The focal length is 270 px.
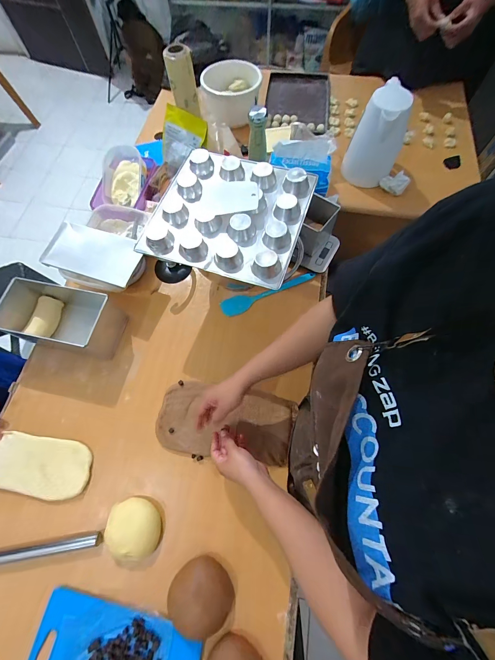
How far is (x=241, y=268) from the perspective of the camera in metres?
0.50

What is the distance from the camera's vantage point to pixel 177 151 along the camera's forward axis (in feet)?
2.47

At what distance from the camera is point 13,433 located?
1.991ft

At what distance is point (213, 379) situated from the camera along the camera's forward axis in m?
0.65

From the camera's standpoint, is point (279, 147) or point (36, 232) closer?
point (279, 147)

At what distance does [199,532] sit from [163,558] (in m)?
0.07

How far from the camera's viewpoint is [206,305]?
2.348ft

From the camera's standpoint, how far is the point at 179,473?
0.59 meters

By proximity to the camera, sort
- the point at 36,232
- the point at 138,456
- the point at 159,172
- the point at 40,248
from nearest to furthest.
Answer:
the point at 138,456
the point at 159,172
the point at 40,248
the point at 36,232

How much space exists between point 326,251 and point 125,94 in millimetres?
2242

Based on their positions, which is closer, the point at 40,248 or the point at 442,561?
the point at 442,561

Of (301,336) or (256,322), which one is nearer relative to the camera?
(301,336)

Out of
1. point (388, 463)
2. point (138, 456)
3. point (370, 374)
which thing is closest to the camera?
point (388, 463)

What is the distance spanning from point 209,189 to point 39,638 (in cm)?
89.6

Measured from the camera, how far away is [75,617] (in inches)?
19.06

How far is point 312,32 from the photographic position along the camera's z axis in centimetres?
183.9

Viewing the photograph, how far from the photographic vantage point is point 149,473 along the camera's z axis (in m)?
0.59

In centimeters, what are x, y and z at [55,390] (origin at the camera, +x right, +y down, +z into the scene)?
(-46.1, 14.4, 64.6)

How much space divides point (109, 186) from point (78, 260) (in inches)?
12.02

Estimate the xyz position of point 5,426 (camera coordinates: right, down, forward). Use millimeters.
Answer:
(-552, 220, 615)

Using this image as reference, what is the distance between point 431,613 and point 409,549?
3.2 cm

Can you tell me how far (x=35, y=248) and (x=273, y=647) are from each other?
1958 mm

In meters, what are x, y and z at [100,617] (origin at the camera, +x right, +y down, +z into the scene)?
(-0.262, 0.513, 0.481)
